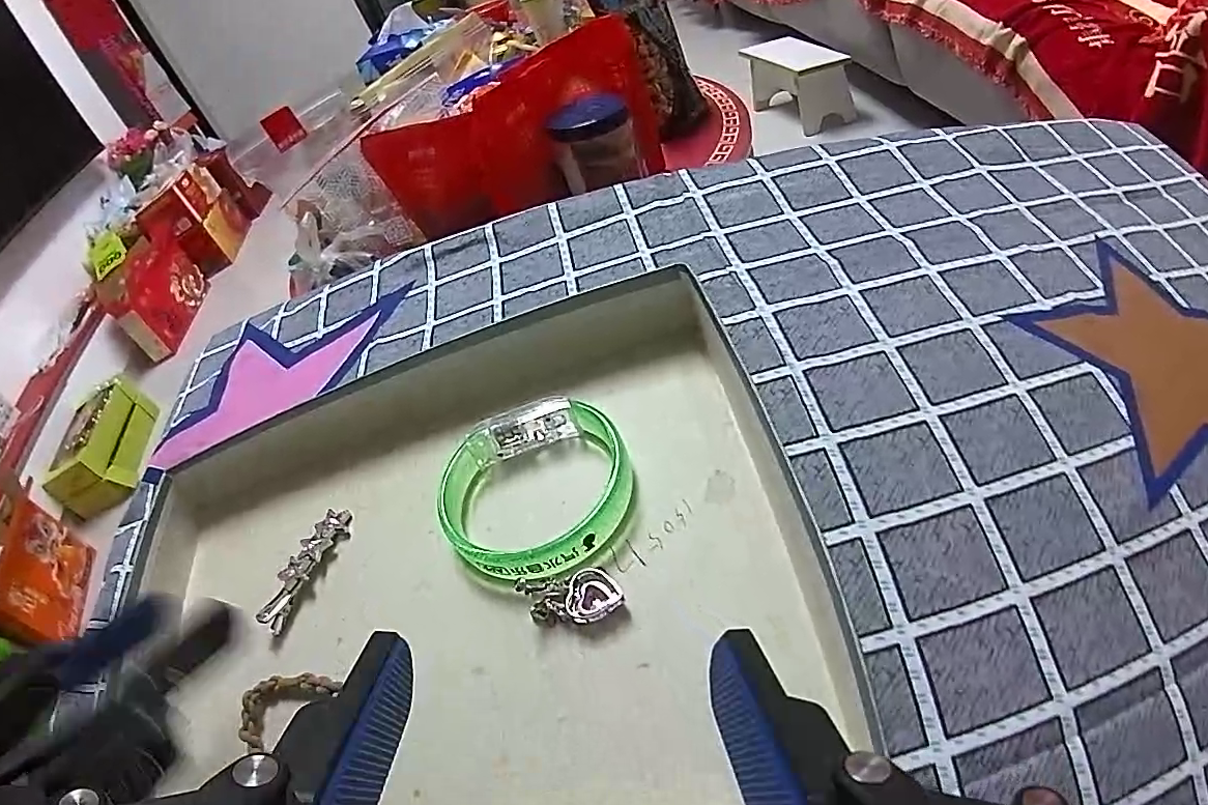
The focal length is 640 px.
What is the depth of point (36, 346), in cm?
172.4
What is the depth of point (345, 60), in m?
3.675
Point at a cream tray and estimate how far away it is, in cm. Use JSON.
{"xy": [493, 774], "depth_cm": 18.9}
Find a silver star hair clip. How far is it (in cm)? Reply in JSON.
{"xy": [304, 570], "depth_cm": 26.4}
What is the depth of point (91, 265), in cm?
197.9
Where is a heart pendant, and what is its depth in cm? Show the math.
Pixel: (588, 595)
Opposite edges: (531, 608), (620, 589)
Size in pixels = √((620 - 531)² + (608 - 589)²) = 91 px
Actual size ≈ 3.1 cm
Distance = focal length · actual size / size in pixels = 640 · 3.1 / 91 = 21.8 cm
